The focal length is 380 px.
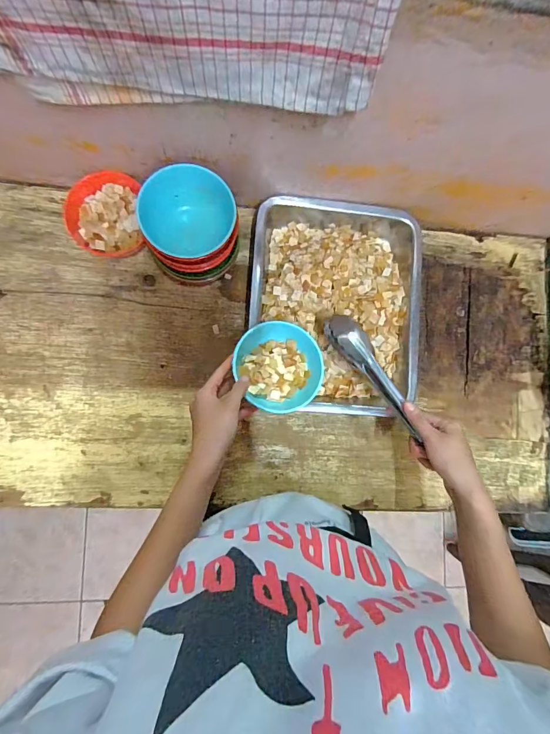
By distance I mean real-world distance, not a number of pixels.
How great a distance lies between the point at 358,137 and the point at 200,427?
35.9 cm

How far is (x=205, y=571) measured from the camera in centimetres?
28.4

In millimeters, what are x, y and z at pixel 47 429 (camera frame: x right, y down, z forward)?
(-308, 85, 522)

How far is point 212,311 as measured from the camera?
0.564 metres

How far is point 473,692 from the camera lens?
0.202 meters

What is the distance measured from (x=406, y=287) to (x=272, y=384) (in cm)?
25.6

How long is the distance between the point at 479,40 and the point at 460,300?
37.4 cm

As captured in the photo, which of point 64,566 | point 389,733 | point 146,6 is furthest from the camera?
point 64,566

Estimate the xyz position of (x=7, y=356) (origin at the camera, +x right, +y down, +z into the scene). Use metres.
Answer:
(-0.366, -0.015, 0.526)

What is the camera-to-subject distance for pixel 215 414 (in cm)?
41.6

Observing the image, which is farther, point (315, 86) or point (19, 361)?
point (19, 361)

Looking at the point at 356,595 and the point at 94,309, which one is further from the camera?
the point at 94,309

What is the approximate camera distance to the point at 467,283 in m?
0.619

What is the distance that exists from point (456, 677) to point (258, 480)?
1.182ft

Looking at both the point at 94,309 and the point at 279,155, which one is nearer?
the point at 279,155

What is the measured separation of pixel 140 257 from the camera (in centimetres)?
56.7

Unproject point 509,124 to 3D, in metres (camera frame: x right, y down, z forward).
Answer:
(0.240, -0.248, 0.394)

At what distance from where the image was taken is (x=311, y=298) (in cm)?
52.9

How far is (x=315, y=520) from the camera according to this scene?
1.417 feet

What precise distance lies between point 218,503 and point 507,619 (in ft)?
1.149

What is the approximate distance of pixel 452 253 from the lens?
1.992 ft

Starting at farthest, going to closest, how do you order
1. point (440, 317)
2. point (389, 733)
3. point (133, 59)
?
point (440, 317)
point (133, 59)
point (389, 733)

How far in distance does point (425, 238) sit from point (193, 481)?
0.507m
